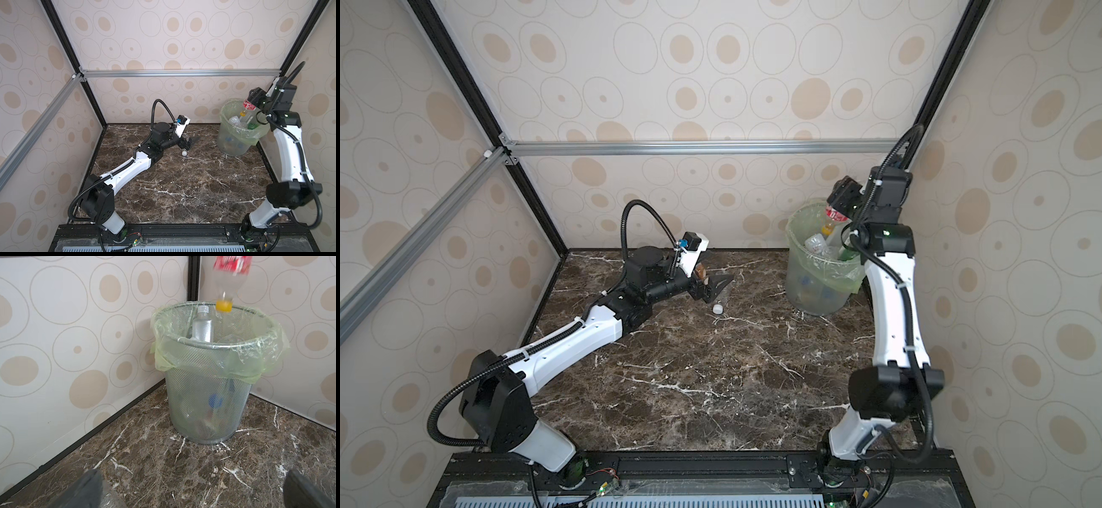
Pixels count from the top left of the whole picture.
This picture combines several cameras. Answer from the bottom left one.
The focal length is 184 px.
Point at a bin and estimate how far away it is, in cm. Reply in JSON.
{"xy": [210, 392], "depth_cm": 38.7}
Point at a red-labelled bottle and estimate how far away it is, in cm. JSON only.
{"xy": [233, 261], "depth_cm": 32.9}
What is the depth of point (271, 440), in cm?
50.5
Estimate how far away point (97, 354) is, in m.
0.48
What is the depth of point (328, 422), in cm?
61.3
